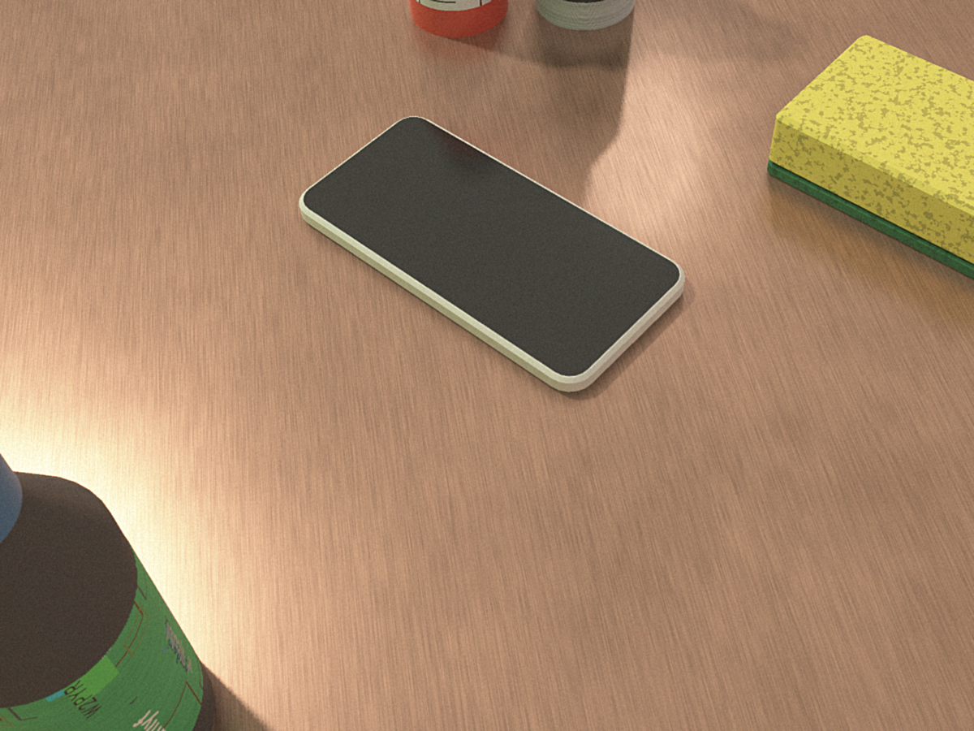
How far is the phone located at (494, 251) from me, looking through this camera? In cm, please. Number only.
45.9
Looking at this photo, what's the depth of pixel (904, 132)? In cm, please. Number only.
45.4
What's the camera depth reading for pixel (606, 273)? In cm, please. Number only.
44.9
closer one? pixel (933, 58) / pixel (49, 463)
pixel (49, 463)
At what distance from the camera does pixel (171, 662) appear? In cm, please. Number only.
32.1
